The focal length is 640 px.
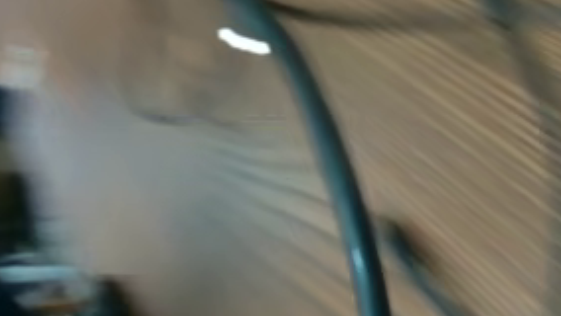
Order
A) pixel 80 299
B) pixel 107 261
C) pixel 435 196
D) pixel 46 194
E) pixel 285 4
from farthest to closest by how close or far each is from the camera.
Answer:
1. pixel 46 194
2. pixel 80 299
3. pixel 107 261
4. pixel 285 4
5. pixel 435 196

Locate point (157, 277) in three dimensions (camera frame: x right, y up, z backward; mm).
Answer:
(-85, -86, -474)

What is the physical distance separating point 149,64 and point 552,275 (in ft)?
1.25

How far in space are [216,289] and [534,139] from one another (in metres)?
0.24

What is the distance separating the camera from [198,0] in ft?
1.50

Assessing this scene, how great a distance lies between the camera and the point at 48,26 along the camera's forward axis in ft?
2.52

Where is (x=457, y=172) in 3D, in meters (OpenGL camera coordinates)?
(0.069, -0.006, -0.244)

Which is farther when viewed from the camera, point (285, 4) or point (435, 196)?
point (285, 4)

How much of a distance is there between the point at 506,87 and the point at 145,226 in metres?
0.33

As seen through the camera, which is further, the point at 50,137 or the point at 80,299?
the point at 50,137

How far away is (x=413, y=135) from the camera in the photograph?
0.27m

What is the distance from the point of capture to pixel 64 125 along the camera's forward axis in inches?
27.19

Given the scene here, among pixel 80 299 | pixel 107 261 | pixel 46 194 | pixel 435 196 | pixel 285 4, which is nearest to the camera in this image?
pixel 435 196

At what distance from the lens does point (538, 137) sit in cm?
21.4

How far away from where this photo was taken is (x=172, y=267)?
0.45 metres

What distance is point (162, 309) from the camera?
1.508 ft

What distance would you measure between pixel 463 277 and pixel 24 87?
718 millimetres

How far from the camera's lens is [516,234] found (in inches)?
8.54

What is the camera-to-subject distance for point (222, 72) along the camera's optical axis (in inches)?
16.43

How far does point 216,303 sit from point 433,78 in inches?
8.23

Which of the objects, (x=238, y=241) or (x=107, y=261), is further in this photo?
(x=107, y=261)

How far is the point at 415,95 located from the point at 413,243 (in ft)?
0.20

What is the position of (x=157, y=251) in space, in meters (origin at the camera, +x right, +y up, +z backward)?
(-0.085, -0.068, -0.478)
